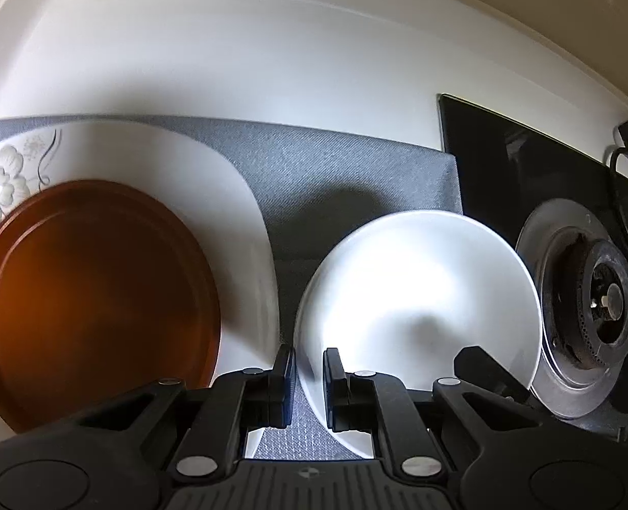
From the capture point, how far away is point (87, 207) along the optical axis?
0.640ft

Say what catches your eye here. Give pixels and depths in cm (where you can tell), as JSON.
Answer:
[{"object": "white bowl", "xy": [421, 302], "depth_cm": 18.7}, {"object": "brown plate", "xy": [92, 302], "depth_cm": 19.2}, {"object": "grey mat", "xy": [340, 164], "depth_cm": 26.4}, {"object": "black glass gas hob", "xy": [508, 164]}]

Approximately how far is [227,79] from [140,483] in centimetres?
27.6

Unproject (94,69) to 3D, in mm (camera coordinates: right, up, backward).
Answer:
(-172, 147, -237)

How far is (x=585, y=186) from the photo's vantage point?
1.147 ft

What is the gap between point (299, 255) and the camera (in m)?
0.24

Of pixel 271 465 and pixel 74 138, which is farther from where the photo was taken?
pixel 74 138

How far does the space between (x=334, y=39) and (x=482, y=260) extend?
0.24 m

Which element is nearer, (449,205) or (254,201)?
(254,201)

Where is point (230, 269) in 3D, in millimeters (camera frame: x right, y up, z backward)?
(-47, -8, -209)

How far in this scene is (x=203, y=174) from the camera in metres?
0.21

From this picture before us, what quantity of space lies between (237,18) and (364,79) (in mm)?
124

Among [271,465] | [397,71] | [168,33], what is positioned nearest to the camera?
[271,465]

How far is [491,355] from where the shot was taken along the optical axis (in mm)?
179

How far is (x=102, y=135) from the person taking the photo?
19.8 cm

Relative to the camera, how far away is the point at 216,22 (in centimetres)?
27.2

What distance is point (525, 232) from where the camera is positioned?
304 millimetres
